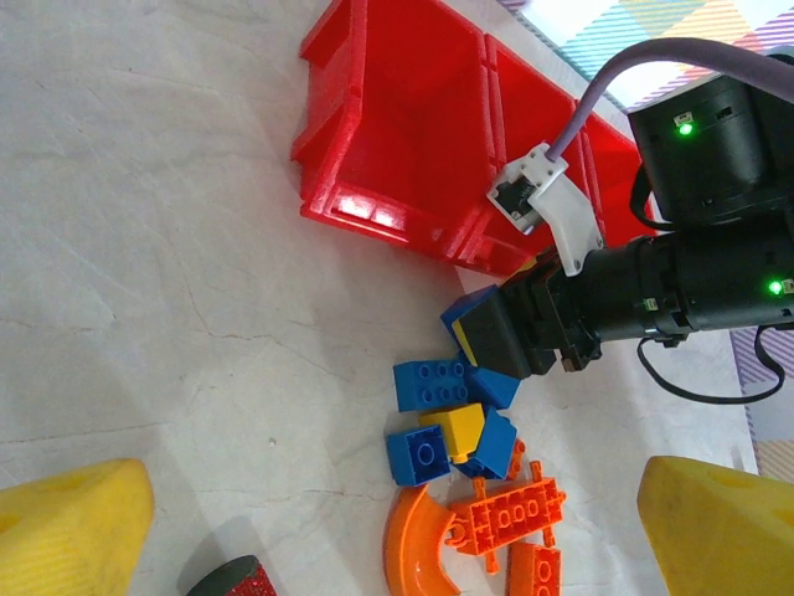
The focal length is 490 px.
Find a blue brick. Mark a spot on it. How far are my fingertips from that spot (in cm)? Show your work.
Where the fingertips would meet: at (393, 484), depth ≈ 9.3 cm
Blue brick: at (489, 462), depth ≈ 32.8 cm
Ahead = object depth - fingertip depth = 32.8 - 9.3 = 23.5 cm
Right of the fingertips ≈ 6.6 cm
Down from the fingertips ≈ 7.4 cm
Distance = √(ahead² + right² + down²) = √(23.5² + 6.6² + 7.4²) = 25.5 cm
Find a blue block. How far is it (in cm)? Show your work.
Pixel: (417, 452)
Edge pixels: (389, 463), (445, 450)
Size in pixels = √((445 - 389)² + (463 - 450)²) = 57 px
Real size ≈ 3.7 cm
Depth = focal length × real size / size in pixels = 490 × 3.7 / 57 = 31.8 cm
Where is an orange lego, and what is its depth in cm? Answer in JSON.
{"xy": [417, 528], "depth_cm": 29.8}
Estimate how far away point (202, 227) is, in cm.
28.0
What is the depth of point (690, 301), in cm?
24.5
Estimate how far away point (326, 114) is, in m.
0.293
